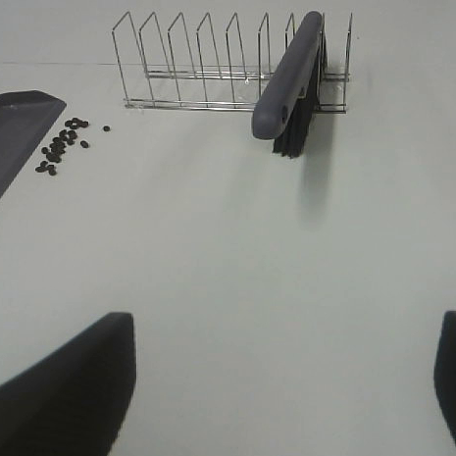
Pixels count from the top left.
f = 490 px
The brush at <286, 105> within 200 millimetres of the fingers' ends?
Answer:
No.
